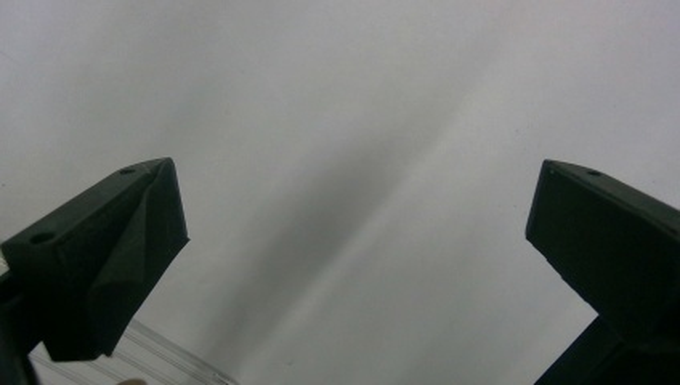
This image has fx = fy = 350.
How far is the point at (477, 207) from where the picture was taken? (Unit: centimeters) approx. 15.9 centimeters
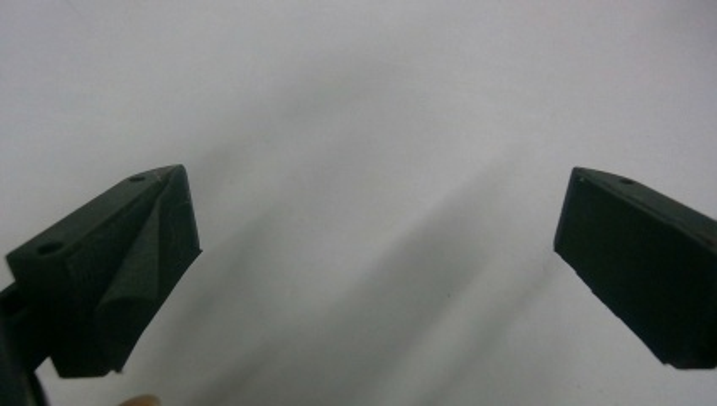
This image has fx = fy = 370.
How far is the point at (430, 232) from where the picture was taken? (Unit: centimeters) approx. 11.9 centimeters
